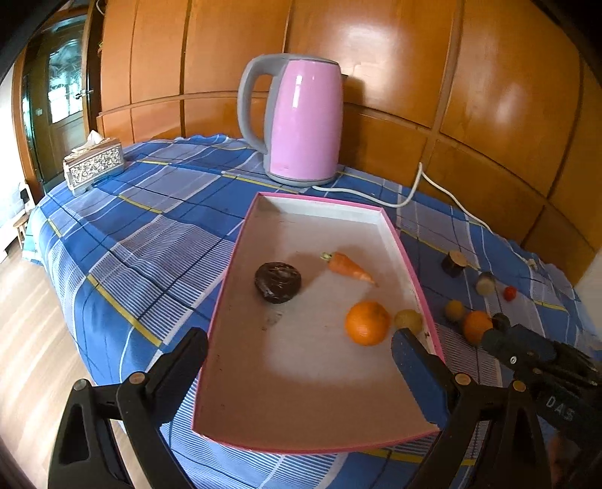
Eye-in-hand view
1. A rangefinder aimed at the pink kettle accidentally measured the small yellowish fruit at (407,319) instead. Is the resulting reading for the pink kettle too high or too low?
Too low
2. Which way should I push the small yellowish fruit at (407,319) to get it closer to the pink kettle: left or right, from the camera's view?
Left
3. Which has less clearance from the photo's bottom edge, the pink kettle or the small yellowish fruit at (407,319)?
The small yellowish fruit
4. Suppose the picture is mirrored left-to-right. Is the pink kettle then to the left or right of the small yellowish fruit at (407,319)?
Right
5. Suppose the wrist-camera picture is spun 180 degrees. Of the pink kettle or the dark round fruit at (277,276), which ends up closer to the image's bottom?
The pink kettle
